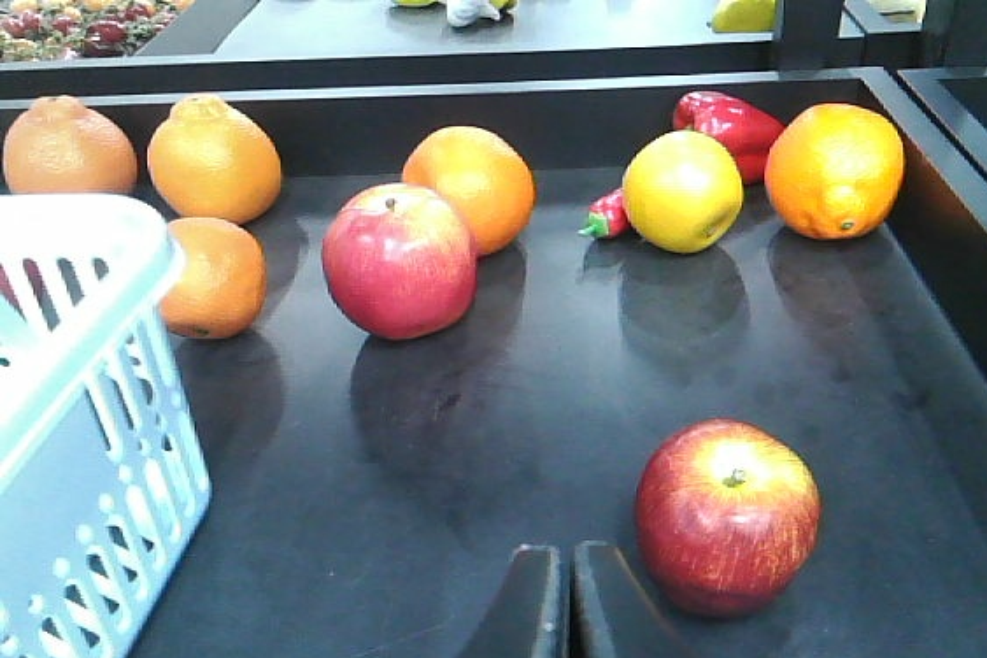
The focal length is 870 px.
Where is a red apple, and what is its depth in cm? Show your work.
Pixel: (728, 513)
Edges: (662, 589), (783, 444)
Span in pixels = √((783 - 662)² + (589 - 444)²) = 189 px
True span ≈ 7.7 cm
Depth = focal length · true span / span in pixels = 870 · 7.7 / 189 = 35.4 cm
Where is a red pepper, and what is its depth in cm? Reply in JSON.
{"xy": [728, 123], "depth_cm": 69.6}
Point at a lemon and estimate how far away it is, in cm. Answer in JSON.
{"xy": [682, 192], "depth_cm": 59.4}
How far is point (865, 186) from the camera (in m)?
0.595
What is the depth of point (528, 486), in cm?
45.9
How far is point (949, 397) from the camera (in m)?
0.502
